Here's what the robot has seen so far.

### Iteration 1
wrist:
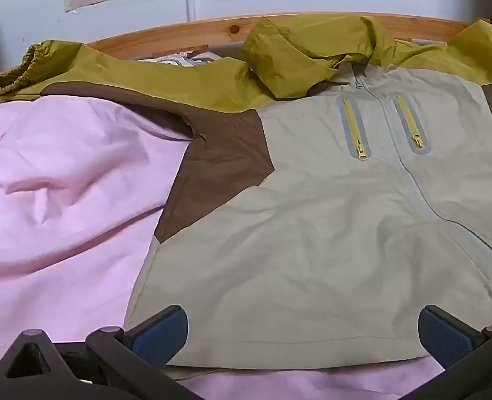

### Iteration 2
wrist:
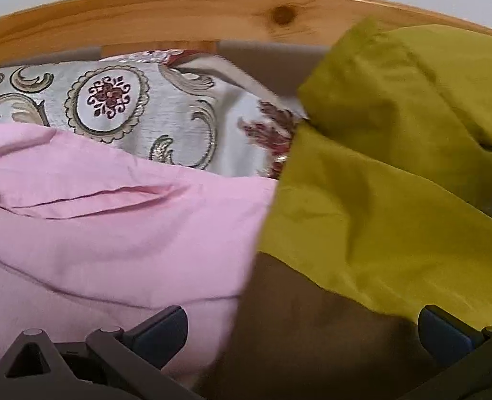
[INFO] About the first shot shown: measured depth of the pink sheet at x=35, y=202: 32.0 cm.
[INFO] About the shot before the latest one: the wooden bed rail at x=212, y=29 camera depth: 67.5 cm.

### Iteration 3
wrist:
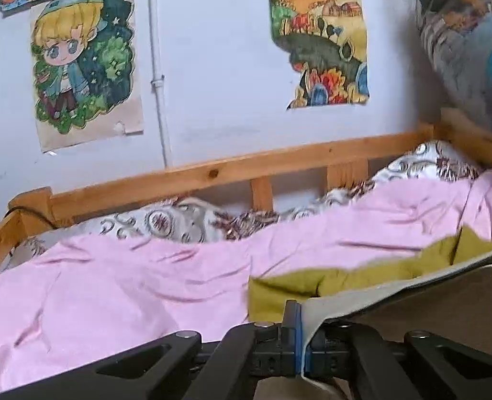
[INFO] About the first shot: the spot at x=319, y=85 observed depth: 64.2 cm.
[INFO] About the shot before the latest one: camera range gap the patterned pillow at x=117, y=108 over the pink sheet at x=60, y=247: 8.0 cm.

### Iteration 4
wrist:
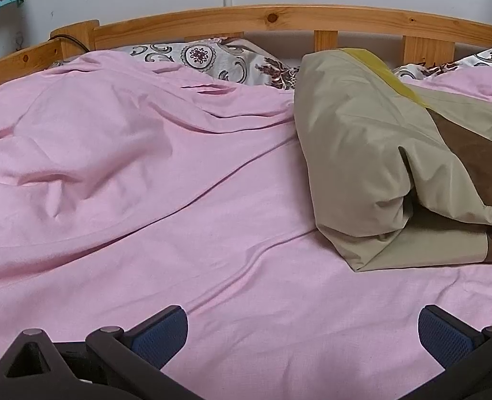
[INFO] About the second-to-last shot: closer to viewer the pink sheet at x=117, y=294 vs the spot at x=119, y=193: The pink sheet at x=117, y=294.
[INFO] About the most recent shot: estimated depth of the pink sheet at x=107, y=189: 36.7 cm.
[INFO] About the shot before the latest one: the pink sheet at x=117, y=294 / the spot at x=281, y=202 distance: 50.7 cm.
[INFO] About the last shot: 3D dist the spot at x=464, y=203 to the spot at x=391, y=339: 13.0 cm.
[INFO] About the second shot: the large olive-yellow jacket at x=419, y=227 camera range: 19.2 cm.
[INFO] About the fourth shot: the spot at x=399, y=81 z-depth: 43.0 cm.
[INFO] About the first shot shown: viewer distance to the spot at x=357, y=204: 36.5 cm.
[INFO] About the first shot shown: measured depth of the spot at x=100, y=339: 8.8 cm.
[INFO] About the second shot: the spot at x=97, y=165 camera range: 22.2 cm.
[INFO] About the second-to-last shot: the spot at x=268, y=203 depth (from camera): 83.8 cm.
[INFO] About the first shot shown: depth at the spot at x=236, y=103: 59.9 cm.
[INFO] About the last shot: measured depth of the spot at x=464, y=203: 25.9 cm.
